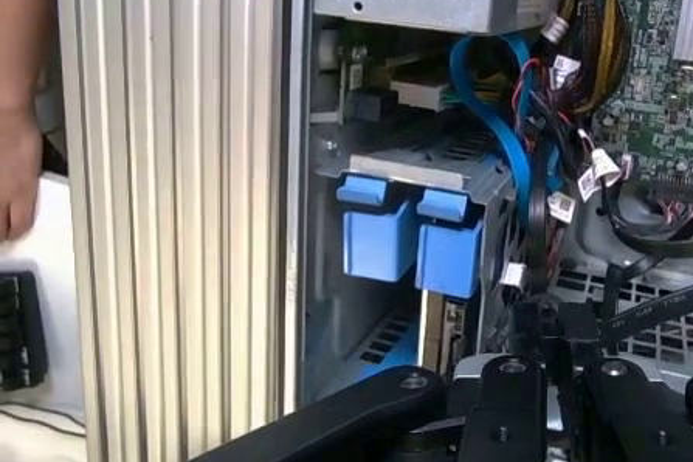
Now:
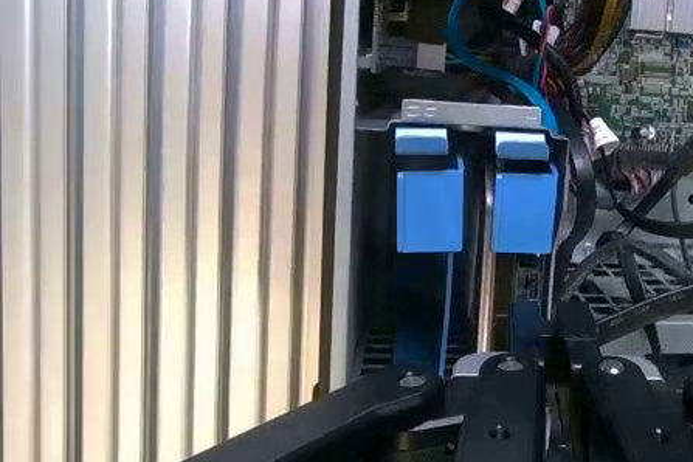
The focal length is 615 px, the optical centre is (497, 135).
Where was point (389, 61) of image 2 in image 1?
[358, 114]
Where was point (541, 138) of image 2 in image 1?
[462, 200]
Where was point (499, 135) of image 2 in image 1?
[427, 193]
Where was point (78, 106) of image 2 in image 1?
[222, 91]
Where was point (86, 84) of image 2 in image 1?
[227, 74]
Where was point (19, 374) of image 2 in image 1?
[188, 281]
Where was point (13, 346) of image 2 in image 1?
[184, 261]
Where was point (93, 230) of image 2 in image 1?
[231, 186]
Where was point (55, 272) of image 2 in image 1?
[207, 213]
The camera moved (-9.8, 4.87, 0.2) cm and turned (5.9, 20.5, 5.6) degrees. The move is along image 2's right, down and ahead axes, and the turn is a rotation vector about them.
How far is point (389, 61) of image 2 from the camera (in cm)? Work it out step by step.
Match in image 1: (358, 114)
Lens distortion: small
With the camera's turn undone = (358, 114) rotated by (-5.9, -20.5, -5.6) degrees = (95, 208)
Parallax in x = 95 - 389 = -294 px
Pixels from centre = 95 - 497 = -402 px
Depth = (focal length × move right - pixels from centre × move ahead) / parallax = (615 × (-9.8) - (-402) × 0.2) / (-294) = (-6027 - (-80.4)) / (-294) = -5946.6 / (-294) = 20.2 cm
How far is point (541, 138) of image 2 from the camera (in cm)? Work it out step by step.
Match in image 1: (462, 200)
Lens distortion: small
With the camera's turn undone = (462, 200) rotated by (-5.9, -20.5, -5.6) degrees = (235, 289)
Parallax in x = 235 - 541 = -306 px
Pixels from centre = 235 - 497 = -262 px
Depth = (focal length × move right - pixels from centre × move ahead) / parallax = (615 × (-9.8) - (-262) × 0.2) / (-306) = (-6027 - (-52.4)) / (-306) = -5974.6 / (-306) = 19.5 cm
